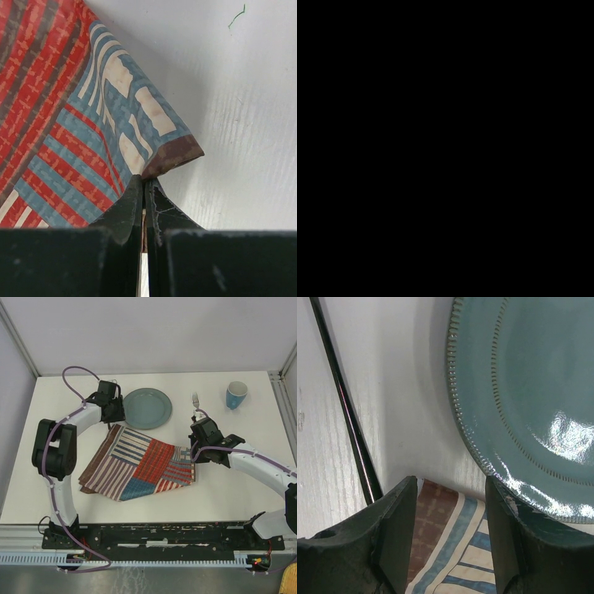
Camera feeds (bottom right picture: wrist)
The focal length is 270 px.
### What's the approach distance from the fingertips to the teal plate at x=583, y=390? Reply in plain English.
5.8 cm forward.

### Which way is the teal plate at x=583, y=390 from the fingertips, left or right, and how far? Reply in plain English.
Estimate: 8.7 cm right.

